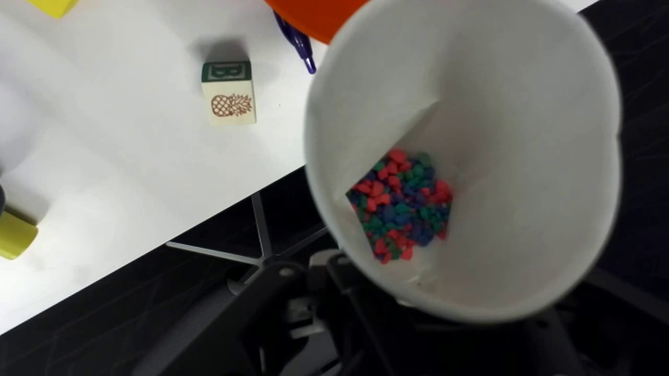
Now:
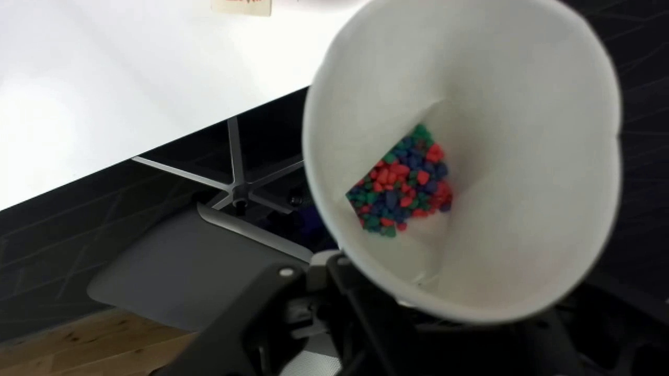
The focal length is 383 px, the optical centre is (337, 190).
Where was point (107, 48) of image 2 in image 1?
[136, 162]
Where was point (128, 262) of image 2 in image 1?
[167, 346]
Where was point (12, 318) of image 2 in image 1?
out of view
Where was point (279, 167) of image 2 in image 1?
[304, 237]
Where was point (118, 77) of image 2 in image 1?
[145, 183]
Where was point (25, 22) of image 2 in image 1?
[75, 153]
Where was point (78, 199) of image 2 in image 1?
[121, 289]
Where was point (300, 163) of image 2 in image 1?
[321, 229]
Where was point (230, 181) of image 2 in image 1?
[259, 256]
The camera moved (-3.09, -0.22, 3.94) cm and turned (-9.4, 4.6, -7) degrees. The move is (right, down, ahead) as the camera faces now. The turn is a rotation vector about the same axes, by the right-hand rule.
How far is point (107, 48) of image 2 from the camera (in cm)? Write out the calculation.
In image 1: (136, 162)
Lens distortion: small
With the camera's turn undone = (136, 162) rotated by (9.4, -4.6, 7) degrees = (97, 66)
Disparity in y = 66 - 48 = 18 px
Pixels from centre = 66 - 190 = -124 px
Depth = (focal length * move down - pixels from centre * move ahead) / disparity = (383 * (-0.22) - (-124) * 3.94) / 18 = (-84.26 - (-488.56)) / 18 = 404.3 / 18 = 22.5 cm
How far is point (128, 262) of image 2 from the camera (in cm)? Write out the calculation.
In image 1: (167, 346)
Lens distortion: small
With the camera's turn undone = (167, 346) rotated by (9.4, -4.6, 7) degrees = (124, 259)
Disparity in x = 124 - 128 = -4 px, too small to triangulate
Depth ≈ 88.7 cm
